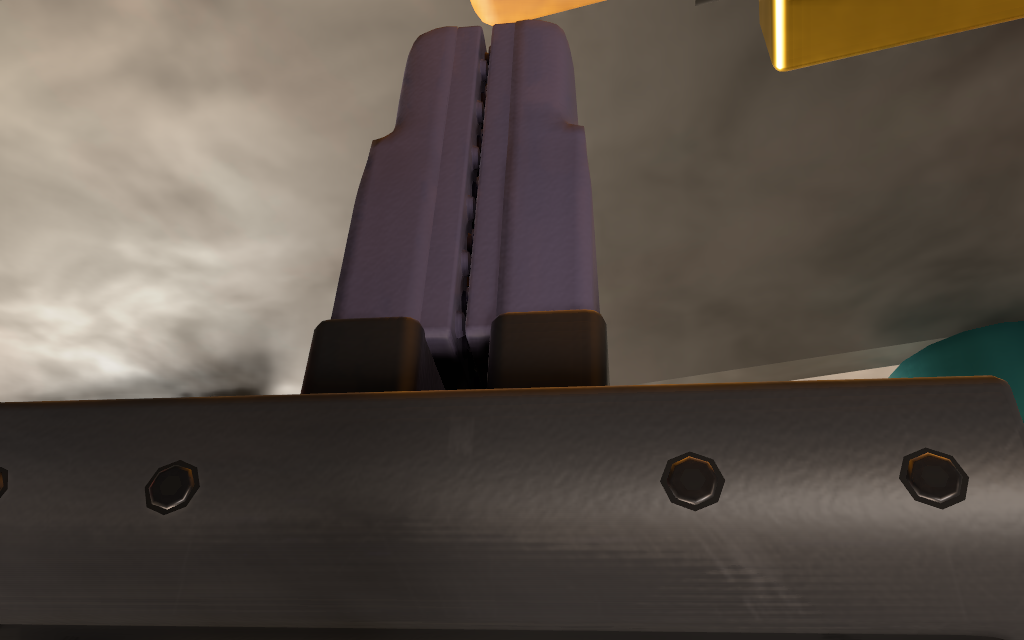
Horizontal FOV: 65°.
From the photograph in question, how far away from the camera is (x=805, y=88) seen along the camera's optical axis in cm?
21.2

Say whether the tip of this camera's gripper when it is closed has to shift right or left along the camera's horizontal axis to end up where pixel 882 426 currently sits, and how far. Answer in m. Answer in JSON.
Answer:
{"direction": "right", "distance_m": 0.030}

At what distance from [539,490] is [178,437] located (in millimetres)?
33

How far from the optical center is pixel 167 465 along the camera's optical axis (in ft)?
0.229

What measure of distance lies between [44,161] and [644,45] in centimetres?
16.8

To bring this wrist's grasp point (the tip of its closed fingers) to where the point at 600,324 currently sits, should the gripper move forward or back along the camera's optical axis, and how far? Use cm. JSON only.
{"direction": "back", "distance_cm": 4.8}

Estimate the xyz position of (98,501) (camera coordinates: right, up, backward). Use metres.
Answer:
(-0.035, -0.015, -0.069)

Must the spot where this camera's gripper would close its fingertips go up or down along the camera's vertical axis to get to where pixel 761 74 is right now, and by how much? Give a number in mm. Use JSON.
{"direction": "up", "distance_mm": 32}

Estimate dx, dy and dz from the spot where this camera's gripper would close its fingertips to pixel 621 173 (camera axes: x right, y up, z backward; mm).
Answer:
(33, 12, -109)

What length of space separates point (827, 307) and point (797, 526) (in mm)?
254

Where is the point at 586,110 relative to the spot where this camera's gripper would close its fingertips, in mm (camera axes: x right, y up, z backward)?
(21, 25, -89)

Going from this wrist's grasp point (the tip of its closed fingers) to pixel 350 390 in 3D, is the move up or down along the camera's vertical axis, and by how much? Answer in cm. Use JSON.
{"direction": "down", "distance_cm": 3.7}

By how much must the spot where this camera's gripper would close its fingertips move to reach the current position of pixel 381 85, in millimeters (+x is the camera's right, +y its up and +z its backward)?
(-32, 30, -81)

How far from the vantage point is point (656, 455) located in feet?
0.212

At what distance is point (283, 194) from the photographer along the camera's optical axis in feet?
0.791

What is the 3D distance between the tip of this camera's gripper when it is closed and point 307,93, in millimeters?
101

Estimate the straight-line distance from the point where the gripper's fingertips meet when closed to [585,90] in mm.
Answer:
90

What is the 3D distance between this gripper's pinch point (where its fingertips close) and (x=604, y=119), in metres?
0.098

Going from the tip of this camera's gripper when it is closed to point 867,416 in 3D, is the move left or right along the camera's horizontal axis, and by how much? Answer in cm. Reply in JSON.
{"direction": "right", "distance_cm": 2.9}

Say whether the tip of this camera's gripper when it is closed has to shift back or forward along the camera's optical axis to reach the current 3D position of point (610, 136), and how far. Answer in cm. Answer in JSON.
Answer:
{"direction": "forward", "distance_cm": 9.7}
